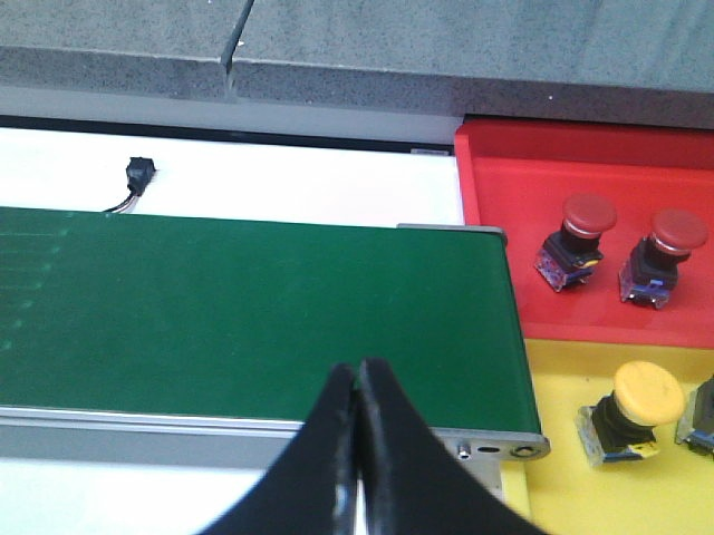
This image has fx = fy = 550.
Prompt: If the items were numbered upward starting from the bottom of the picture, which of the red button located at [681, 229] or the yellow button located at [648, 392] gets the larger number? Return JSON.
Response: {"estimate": "the red button"}

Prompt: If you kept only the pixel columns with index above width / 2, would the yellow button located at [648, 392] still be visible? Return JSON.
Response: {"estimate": "yes"}

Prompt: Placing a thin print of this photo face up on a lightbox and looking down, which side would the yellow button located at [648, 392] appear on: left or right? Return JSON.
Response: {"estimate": "right"}

